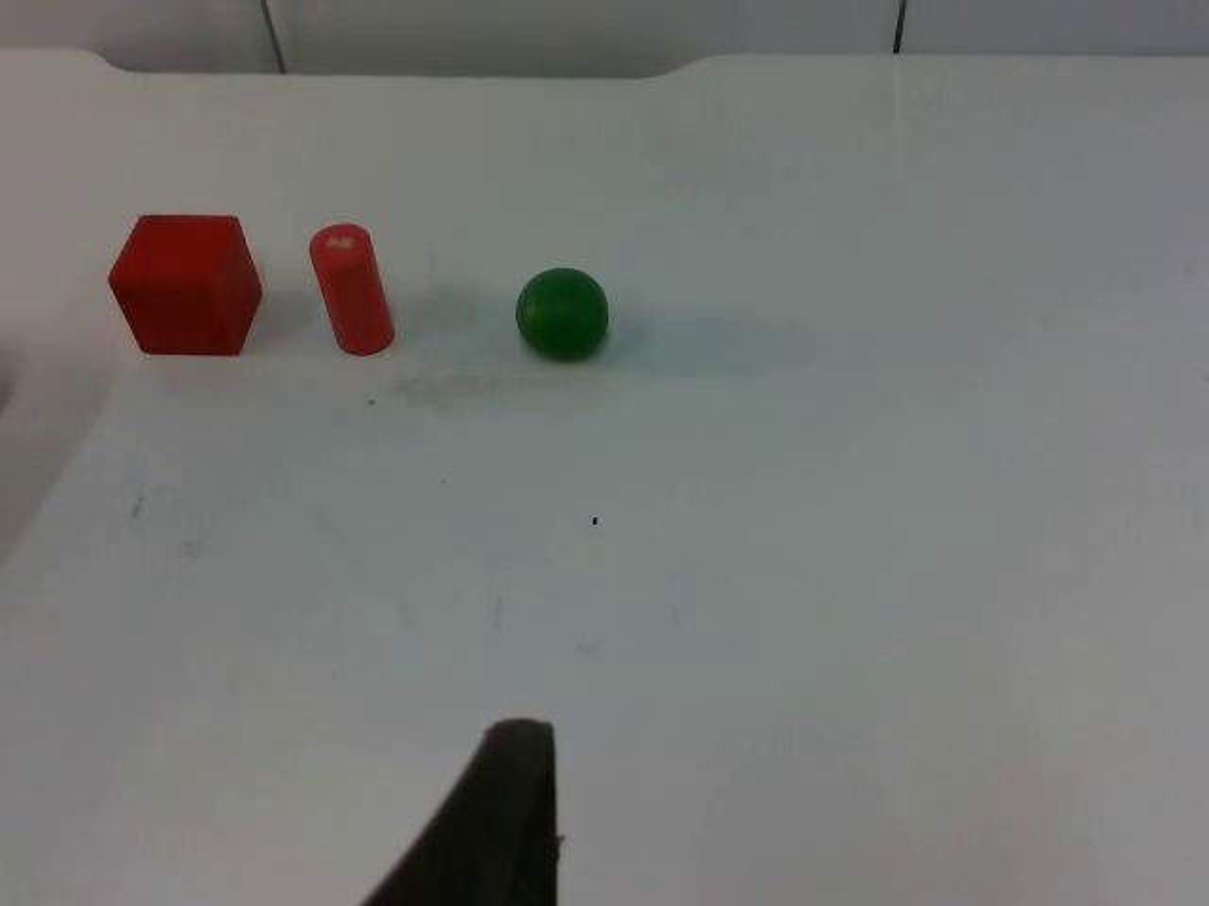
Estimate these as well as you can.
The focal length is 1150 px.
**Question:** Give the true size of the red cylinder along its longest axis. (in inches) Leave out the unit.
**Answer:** 2.6

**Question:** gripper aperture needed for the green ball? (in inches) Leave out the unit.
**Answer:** 1.7

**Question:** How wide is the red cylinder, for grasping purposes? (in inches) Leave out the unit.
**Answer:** 1.1

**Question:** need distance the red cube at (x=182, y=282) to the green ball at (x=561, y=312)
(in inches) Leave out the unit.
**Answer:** 7.0

